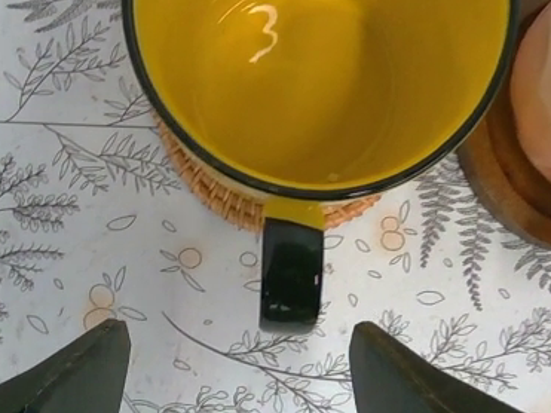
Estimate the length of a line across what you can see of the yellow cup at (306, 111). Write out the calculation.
Real size: about 7.2 cm
Edge pixels: (156, 111), (484, 111)
Apparent size = 484 - 156 = 328 px
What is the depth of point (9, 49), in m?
0.216
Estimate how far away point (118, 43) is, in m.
0.217
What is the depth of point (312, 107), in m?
0.209
